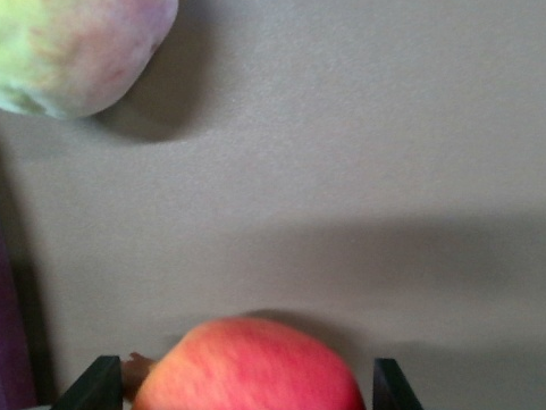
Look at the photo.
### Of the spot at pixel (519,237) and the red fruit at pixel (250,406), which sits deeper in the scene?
It would be the spot at pixel (519,237).

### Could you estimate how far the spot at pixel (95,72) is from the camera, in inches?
Maybe 4.9 inches.

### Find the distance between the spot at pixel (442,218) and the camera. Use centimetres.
Estimated at 16.2 centimetres.

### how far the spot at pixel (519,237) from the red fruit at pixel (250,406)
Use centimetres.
Estimated: 11.3 centimetres.

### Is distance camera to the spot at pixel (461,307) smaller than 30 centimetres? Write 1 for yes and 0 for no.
1

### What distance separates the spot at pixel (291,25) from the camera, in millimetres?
The camera is 165 millimetres from the spot at pixel (291,25).

